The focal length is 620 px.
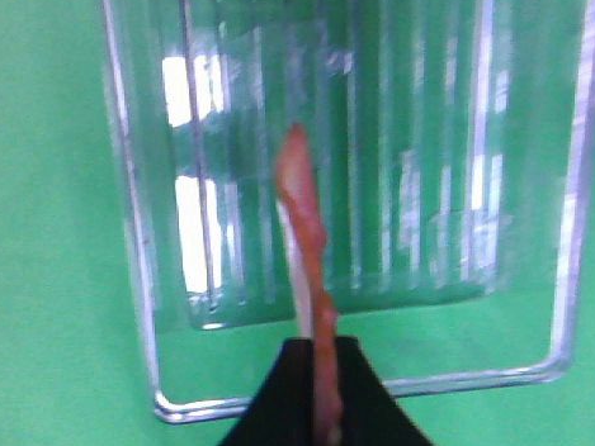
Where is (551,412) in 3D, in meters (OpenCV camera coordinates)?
(0.106, 0.080, 0.262)

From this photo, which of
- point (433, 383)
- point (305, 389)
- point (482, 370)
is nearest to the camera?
point (305, 389)

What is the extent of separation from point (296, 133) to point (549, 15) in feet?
0.312

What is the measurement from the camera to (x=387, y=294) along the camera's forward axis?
9.40 inches

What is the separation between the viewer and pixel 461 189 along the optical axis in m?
0.229

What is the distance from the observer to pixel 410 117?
8.62 inches

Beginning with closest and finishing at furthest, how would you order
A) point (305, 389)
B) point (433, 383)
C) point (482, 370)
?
point (305, 389) → point (433, 383) → point (482, 370)

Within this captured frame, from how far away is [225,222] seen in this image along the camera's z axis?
0.740ft

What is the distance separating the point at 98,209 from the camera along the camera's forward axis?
0.222 m

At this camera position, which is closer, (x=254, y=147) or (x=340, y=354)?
(x=340, y=354)

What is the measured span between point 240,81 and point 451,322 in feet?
0.404

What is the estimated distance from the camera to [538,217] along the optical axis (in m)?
0.235

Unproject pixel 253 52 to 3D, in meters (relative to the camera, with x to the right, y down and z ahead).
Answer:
(-0.015, -0.057, 0.209)

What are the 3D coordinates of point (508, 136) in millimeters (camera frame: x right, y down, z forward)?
(76, -31, 223)

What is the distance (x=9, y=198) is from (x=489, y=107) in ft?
0.555

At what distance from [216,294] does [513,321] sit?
0.386 ft

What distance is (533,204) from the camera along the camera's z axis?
233mm

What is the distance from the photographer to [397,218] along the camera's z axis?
230mm

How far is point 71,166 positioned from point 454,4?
14.1cm

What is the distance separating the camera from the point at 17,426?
244 mm

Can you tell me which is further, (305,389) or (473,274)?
(473,274)

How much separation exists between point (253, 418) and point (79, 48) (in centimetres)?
15.8
